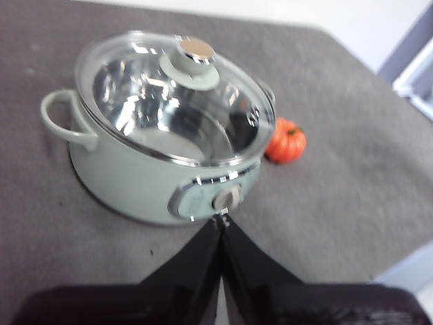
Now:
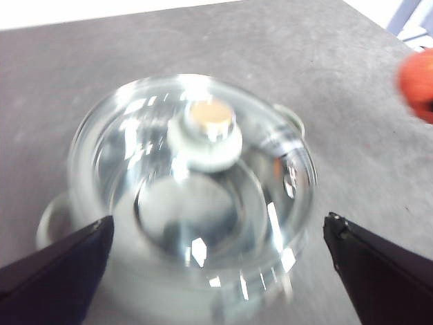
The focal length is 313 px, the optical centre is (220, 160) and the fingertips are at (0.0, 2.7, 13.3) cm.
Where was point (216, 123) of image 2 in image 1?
[200, 55]
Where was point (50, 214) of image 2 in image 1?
[52, 100]
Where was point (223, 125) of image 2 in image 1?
[205, 57]
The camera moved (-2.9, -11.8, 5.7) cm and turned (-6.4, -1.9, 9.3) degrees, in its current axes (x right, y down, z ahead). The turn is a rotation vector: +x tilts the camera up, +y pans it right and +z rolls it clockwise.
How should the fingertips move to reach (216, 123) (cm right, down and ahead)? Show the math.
Match in image 1: (200, 55)
Lens distortion: small
Without the rotation = (200, 55) rotated by (6.4, 1.9, -9.3) degrees = (189, 19)
Shift in y = 19 - 123 = -104 px
Pixels from centre = 19 - 160 = -141 px
Depth = (focal length * move down - pixels from centre * move ahead) / shift = (313 * (-11.8) - (-141) * 5.7) / (-104) = (-3693.4 - (-803.7)) / (-104) = -2889.7 / (-104) = 27.8 cm
Right of the camera = (x - centre x) * depth / focal length = (216 - 220) * 27.8 / 313 = -0.4 cm
Down from the camera = (y - centre y) * depth / focal length = (123 - 160) * 27.8 / 313 = -3.3 cm
From the fingertips = (right, down, depth) - fingertips = (-0.4, -3.3, 27.8) - (0.0, 2.7, 13.3) = (-0.4, -6.0, 14.5) cm
Between the fingers? no
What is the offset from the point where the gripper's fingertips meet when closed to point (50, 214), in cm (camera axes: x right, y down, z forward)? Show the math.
Match in image 1: (52, 100)
Lens distortion: small
Without the rotation = (52, 100) rotated by (6.4, 1.9, -9.3) degrees = (51, 92)
Shift in y = 92 - 214 = -122 px
Pixels from centre = 92 - 160 = -68 px
Depth = (focal length * move down - pixels from centre * move ahead) / shift = (313 * (-11.8) - (-68) * 5.7) / (-122) = (-3693.4 - (-387.6)) / (-122) = -3305.8 / (-122) = 27.1 cm
Right of the camera = (x - centre x) * depth / focal length = (50 - 220) * 27.1 / 313 = -14.7 cm
Down from the camera = (y - centre y) * depth / focal length = (214 - 160) * 27.1 / 313 = 4.7 cm
From the fingertips = (right, down, depth) - fingertips = (-14.7, 4.7, 27.1) - (0.0, 2.7, 13.3) = (-14.7, 2.0, 13.8) cm
Between the fingers? no
